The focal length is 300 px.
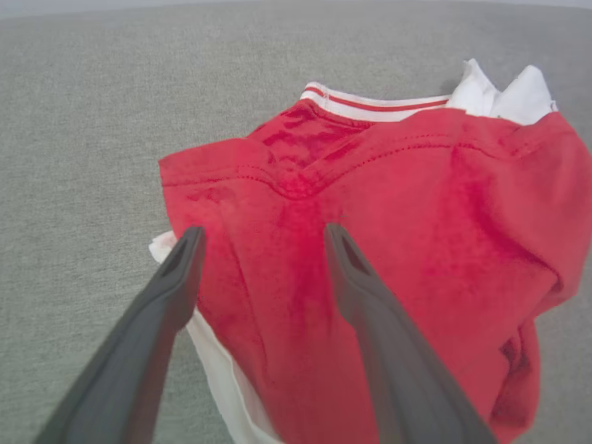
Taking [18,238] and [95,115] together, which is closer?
[18,238]

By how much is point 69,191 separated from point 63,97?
0.092 m

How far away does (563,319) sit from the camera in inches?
7.64

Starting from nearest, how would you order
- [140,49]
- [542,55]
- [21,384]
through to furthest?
[21,384]
[140,49]
[542,55]

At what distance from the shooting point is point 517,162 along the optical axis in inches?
6.81

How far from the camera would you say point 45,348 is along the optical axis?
0.147 m

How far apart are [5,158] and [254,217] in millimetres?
185

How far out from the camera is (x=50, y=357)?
0.145 m

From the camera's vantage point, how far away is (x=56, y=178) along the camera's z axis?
18.5 cm

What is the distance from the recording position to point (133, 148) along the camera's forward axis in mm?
201

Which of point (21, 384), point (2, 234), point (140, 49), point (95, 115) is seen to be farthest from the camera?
point (140, 49)

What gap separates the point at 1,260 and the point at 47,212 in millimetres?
36

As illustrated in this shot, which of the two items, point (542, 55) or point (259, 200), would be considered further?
point (542, 55)

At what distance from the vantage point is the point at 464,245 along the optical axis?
15.3 cm

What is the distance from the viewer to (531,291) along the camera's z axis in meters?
0.140

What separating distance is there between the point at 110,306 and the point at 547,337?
0.257 m

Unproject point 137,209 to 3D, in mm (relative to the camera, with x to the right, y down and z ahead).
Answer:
(-99, -8, 182)

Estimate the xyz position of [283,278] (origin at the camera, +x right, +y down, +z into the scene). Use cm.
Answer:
(-0.6, 2.7, 14.5)

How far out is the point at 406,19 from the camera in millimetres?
324

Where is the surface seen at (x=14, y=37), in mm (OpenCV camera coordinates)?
(-267, -175, 254)

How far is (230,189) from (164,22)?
0.234 meters

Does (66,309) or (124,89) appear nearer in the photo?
(66,309)

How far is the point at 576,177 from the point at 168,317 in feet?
0.688
